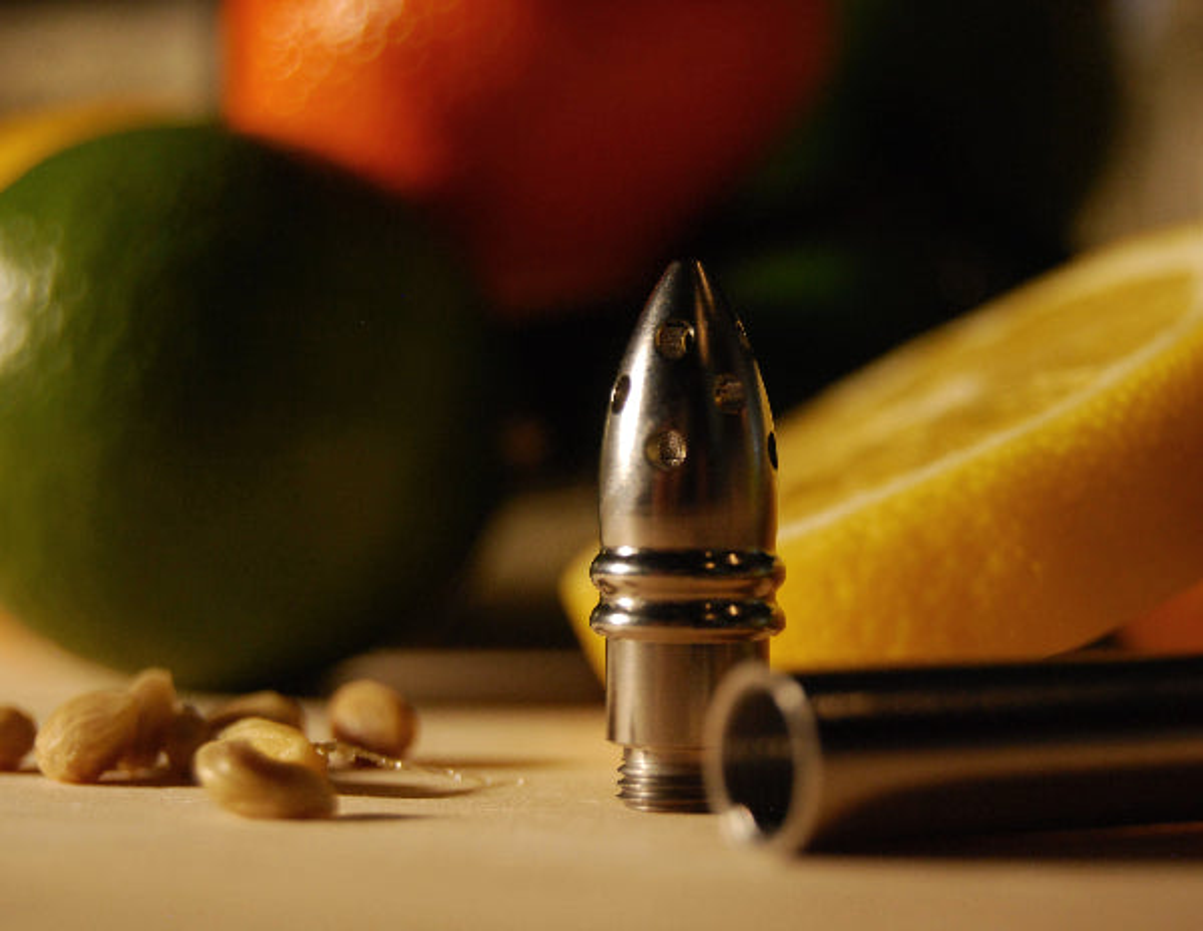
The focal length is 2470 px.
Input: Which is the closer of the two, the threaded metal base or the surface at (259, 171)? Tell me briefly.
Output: That would be the threaded metal base.
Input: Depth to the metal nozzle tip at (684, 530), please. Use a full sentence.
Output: The camera is 166 mm from the metal nozzle tip at (684, 530).
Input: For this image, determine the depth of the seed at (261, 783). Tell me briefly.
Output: It's roughly 164 mm from the lens.
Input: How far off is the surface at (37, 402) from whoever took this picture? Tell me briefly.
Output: It's 204 mm away.
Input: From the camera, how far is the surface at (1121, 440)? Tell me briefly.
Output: That's 184 mm.
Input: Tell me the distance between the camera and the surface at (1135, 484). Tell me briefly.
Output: The depth is 185 mm.
